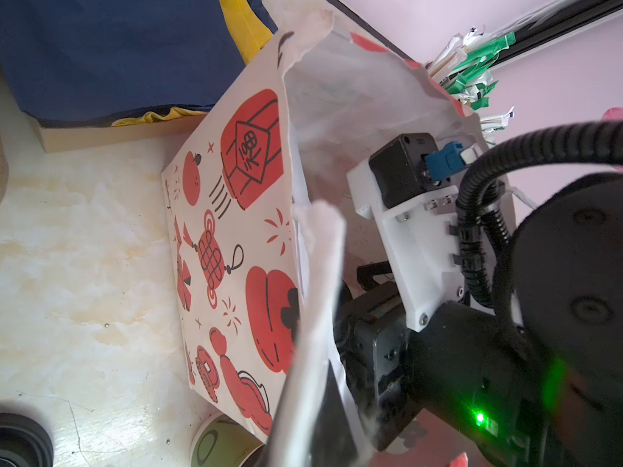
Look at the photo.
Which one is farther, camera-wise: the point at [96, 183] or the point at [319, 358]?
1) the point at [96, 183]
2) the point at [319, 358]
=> 1
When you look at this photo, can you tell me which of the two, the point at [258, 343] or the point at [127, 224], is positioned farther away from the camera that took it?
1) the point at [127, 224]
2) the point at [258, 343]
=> 1
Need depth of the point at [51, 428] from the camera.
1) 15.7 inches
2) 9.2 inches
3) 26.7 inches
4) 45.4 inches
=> 2
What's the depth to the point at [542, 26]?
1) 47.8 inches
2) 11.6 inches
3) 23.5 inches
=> 3
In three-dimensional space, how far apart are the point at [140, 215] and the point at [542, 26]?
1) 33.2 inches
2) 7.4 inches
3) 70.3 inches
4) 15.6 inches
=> 1
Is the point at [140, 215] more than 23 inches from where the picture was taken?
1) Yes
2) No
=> 2
